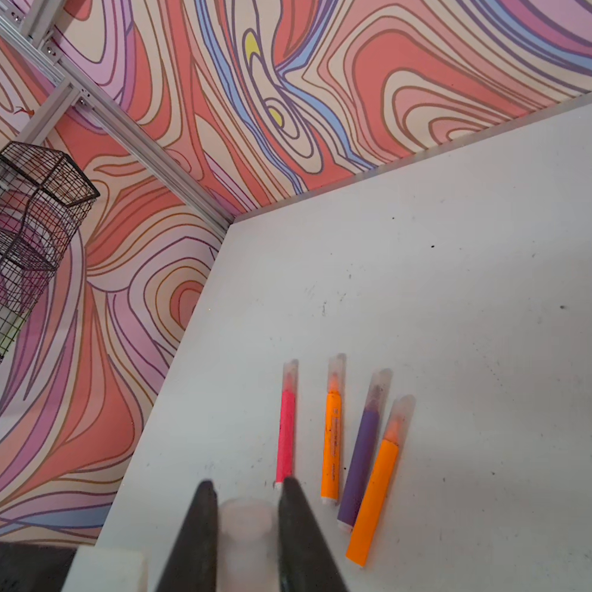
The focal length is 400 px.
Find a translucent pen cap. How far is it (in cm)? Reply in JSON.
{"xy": [402, 406], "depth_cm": 36.8}
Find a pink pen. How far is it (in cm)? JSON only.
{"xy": [291, 366], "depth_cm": 49.2}
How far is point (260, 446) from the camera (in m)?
0.465
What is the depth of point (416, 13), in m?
0.441
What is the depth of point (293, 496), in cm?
8.5
